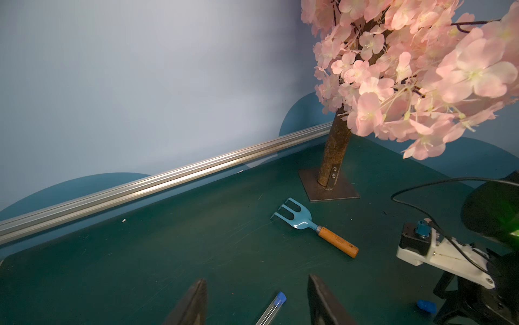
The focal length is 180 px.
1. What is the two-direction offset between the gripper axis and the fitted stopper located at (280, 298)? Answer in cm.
4.0 to the right, 22.5 down
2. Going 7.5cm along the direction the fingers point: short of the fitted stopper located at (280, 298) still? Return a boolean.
true
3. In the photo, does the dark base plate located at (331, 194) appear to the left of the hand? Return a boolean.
false
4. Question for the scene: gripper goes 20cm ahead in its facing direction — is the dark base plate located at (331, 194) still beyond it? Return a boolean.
true
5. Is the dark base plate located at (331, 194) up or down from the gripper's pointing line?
down
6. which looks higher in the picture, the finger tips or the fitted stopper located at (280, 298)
the finger tips
